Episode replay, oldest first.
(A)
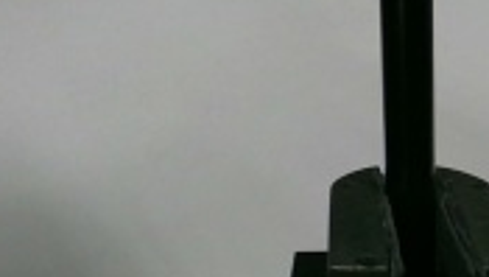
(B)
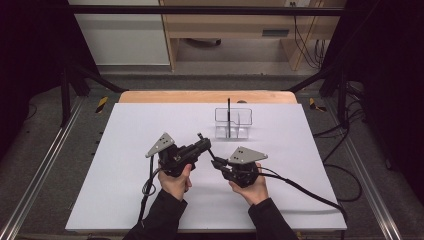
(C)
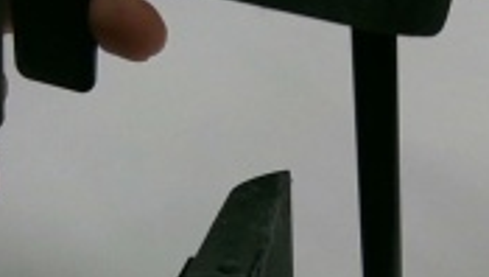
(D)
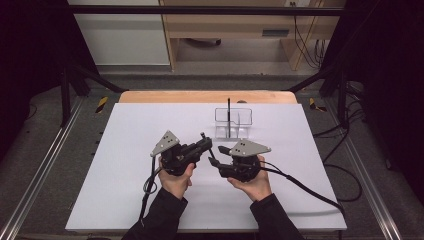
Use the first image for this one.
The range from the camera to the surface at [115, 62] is 365mm.
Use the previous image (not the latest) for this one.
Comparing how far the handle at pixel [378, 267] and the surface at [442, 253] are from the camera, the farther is the surface at [442, 253].
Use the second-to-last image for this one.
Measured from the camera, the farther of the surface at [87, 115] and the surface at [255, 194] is the surface at [87, 115].
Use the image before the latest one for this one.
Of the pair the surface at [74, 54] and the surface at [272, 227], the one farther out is the surface at [74, 54].
